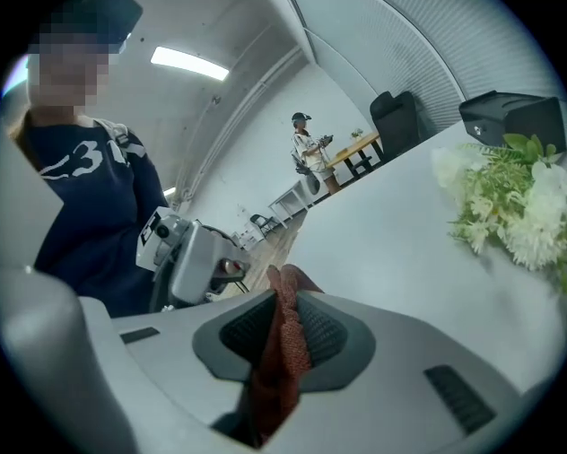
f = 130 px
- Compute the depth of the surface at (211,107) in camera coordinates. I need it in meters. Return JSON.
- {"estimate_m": 2.091}
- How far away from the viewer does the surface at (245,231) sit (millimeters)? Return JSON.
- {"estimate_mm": 3936}
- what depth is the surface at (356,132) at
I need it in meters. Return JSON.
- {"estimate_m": 1.541}
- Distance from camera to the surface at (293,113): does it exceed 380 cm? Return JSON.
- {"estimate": false}
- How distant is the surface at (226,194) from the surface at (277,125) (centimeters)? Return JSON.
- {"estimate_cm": 229.4}
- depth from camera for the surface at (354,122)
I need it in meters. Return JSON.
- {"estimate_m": 1.973}
